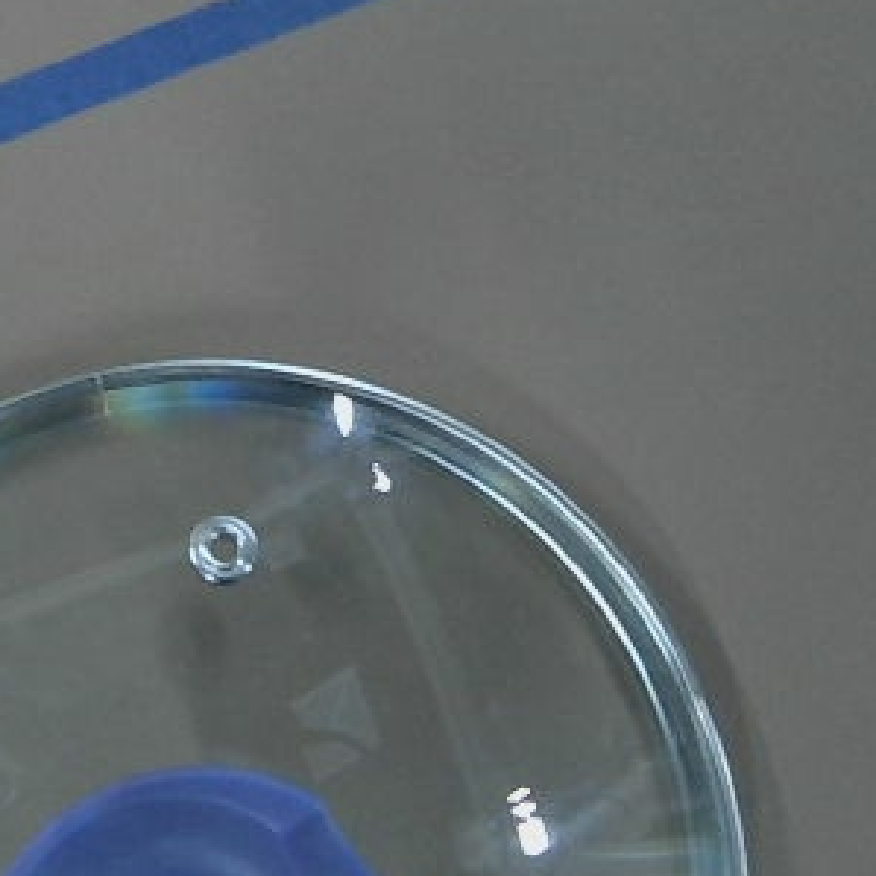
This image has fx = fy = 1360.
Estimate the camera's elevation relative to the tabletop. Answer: It's 24.0cm up.
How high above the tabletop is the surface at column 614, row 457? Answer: It's 0.0cm up.
